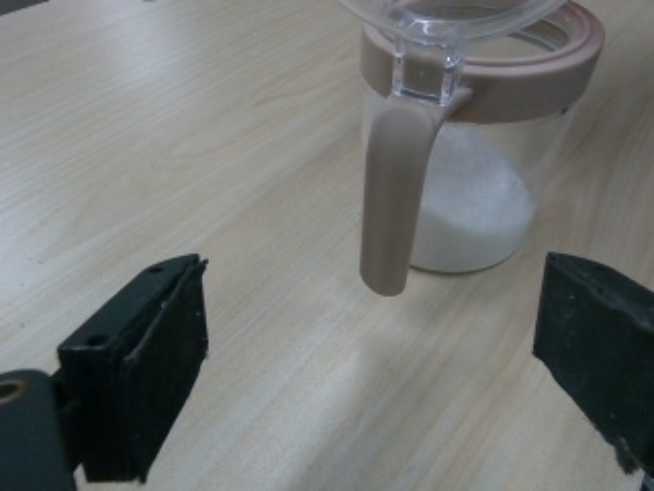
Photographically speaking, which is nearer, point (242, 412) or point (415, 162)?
point (415, 162)

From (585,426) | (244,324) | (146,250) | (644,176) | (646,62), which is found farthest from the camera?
(646,62)

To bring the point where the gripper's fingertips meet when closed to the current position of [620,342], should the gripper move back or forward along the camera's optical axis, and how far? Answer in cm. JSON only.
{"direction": "back", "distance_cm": 4.0}

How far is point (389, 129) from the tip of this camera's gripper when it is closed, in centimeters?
4.0

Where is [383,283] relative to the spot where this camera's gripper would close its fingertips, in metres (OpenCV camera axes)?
(0.007, 0.006, 0.040)

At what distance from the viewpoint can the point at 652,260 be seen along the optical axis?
193 millimetres

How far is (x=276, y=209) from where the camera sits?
22.6 centimetres

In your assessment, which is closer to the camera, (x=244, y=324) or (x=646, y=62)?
(x=244, y=324)

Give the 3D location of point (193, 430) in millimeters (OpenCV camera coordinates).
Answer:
(-46, 63, 152)

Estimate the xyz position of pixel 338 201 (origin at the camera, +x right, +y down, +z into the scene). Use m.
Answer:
(0.006, -0.023, 0.228)

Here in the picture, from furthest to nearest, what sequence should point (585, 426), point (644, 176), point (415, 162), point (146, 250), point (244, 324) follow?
1. point (644, 176)
2. point (146, 250)
3. point (244, 324)
4. point (585, 426)
5. point (415, 162)

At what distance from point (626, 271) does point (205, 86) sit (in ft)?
0.916

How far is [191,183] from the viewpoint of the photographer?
24.3cm

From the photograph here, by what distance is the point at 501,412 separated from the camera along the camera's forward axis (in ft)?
0.497

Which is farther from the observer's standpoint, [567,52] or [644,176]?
[644,176]

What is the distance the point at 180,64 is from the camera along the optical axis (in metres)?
0.341

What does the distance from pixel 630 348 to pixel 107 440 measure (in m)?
0.084

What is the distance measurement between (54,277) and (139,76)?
0.622 feet

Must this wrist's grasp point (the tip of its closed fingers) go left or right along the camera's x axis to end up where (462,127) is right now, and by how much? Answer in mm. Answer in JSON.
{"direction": "right", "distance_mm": 31}

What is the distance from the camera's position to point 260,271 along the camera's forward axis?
0.199 m

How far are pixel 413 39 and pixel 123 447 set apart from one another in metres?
0.110

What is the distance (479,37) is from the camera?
0.385ft

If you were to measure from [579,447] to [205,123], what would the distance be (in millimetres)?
256

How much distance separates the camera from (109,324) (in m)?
0.071

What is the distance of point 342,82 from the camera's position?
0.312 m

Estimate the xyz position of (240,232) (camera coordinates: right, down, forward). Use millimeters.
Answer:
(-42, -6, 216)

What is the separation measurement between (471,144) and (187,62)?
0.274 metres
